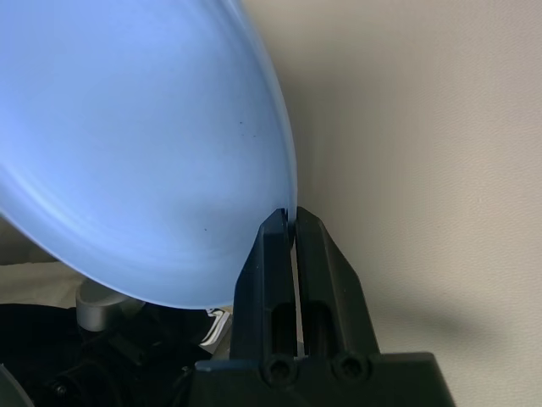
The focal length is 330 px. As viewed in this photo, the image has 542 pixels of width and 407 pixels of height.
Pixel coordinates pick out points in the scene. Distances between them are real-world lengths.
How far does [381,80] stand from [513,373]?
13.4 cm

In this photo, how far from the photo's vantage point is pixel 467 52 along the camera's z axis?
0.138m

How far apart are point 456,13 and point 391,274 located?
4.55 inches

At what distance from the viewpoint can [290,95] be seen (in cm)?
17.7

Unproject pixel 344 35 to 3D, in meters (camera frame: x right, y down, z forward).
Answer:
(0.038, -0.082, 0.163)

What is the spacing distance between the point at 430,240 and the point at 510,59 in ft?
0.257

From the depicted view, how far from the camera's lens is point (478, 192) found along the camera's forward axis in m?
0.136

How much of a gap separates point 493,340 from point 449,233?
4.5 centimetres

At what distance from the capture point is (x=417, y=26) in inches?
5.78

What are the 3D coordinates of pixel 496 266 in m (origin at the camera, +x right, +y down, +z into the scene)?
(0.093, 0.026, 0.133)

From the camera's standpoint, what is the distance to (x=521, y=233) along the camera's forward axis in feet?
0.424

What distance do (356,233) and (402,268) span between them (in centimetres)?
2.6

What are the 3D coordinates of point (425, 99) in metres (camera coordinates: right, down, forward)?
(0.070, -0.045, 0.145)

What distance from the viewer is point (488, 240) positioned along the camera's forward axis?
13.4 centimetres

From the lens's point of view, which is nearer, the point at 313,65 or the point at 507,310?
the point at 507,310

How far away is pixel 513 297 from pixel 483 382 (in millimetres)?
38

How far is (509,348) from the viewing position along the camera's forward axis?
0.431 ft

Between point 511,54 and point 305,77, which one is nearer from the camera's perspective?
point 511,54

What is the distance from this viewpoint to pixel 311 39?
0.560 feet

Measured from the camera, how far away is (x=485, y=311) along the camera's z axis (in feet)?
0.442
